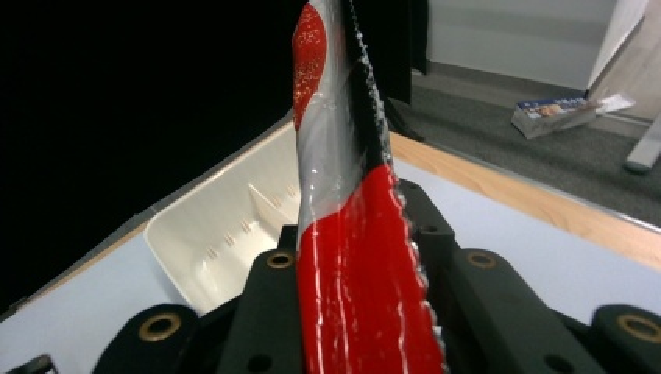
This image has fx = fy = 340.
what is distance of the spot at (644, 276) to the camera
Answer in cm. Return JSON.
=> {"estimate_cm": 29.7}
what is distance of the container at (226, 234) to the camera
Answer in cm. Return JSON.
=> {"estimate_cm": 41.0}
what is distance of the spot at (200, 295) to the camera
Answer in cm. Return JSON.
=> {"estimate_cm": 36.1}
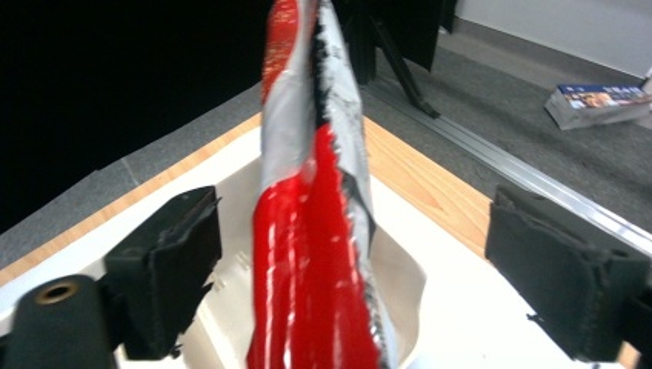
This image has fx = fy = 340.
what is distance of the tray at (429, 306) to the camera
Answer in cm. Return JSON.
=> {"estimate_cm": 23.1}
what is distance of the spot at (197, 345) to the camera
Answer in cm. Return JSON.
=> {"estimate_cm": 23.1}
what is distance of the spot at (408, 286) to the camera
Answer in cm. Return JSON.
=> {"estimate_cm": 18.2}
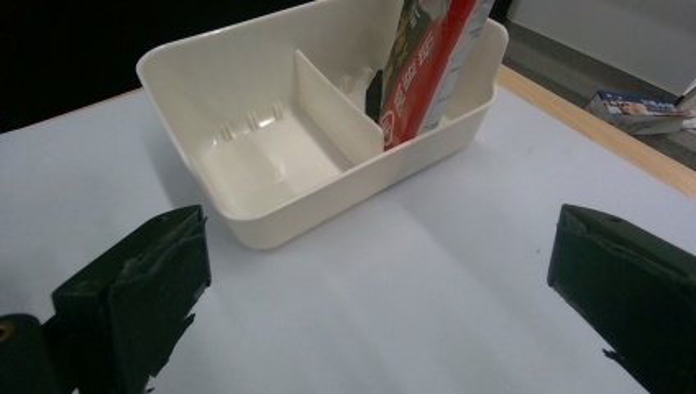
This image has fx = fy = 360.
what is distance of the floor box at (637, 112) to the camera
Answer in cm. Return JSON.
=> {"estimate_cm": 116.9}
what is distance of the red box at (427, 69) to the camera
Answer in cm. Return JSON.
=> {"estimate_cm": 21.0}
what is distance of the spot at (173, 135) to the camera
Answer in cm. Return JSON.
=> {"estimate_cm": 18.7}
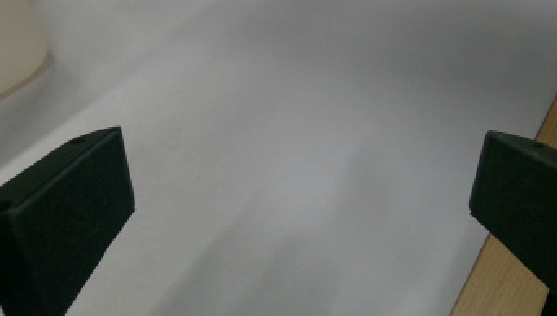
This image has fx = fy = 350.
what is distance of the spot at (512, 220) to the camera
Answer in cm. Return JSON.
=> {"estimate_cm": 8.1}
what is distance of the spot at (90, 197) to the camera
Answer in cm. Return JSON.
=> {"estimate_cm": 7.5}
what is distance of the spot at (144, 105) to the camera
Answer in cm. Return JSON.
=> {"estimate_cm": 17.3}
